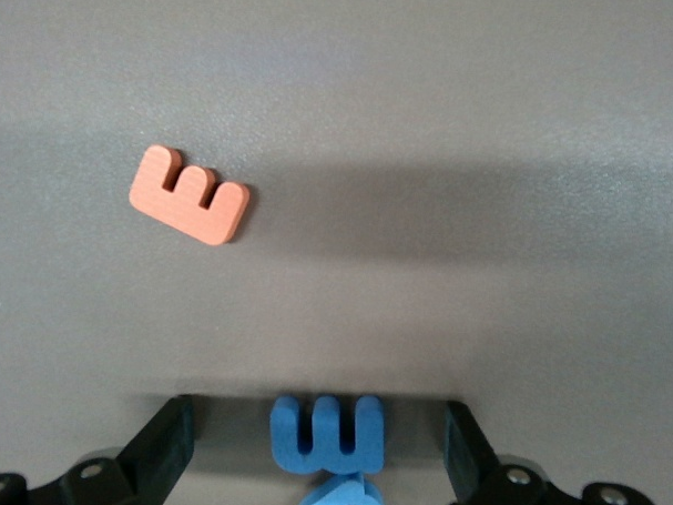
Estimate depth: pixel (216, 143). 132 millimeters
How far does the camera sit from pixel (3, 248)? 140 millimeters
Estimate, in the real 3D scene, the distance from pixel (3, 248) to pixel (163, 53). 81 millimeters
How long would a straight line from pixel (216, 143) to pixel (210, 137) be? 3 millimeters
What's the camera depth reading for pixel (163, 53)? 128 millimeters
